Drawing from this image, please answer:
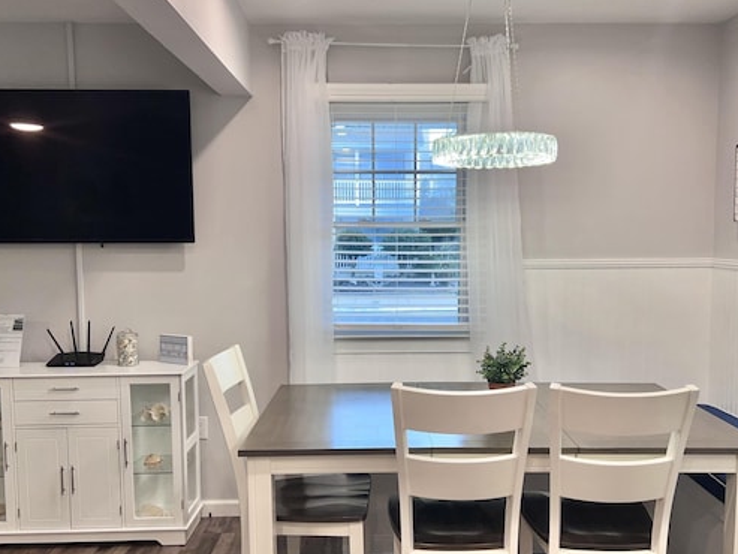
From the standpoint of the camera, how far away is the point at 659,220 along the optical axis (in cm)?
333

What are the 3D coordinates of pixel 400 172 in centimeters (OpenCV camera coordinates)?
(17, -56, 332)

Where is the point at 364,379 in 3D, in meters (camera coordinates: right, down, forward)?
(-0.02, 0.56, 3.36)

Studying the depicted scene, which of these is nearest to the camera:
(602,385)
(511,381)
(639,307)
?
(511,381)

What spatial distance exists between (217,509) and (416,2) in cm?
284

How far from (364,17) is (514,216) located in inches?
50.6

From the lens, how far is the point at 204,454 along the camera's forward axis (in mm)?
3393

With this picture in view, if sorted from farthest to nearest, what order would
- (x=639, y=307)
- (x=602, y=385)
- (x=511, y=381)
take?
(x=639, y=307), (x=602, y=385), (x=511, y=381)

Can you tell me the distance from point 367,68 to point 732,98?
1918mm

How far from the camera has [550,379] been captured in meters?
3.37

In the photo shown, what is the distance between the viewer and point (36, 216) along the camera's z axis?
321cm

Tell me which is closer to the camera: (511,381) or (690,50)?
(511,381)

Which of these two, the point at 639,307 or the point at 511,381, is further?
the point at 639,307

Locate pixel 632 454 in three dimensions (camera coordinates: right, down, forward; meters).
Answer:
(0.88, 0.59, 2.00)

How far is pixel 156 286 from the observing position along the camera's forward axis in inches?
131

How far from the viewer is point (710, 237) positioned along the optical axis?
10.9ft

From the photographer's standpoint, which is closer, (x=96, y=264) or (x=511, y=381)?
(x=511, y=381)

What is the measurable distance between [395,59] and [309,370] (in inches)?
67.5

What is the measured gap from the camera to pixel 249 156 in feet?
10.8

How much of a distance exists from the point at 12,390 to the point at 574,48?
10.9ft

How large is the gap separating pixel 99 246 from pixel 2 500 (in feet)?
4.45

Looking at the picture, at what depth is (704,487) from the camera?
2.33 m

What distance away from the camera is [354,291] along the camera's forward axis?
3.36 meters
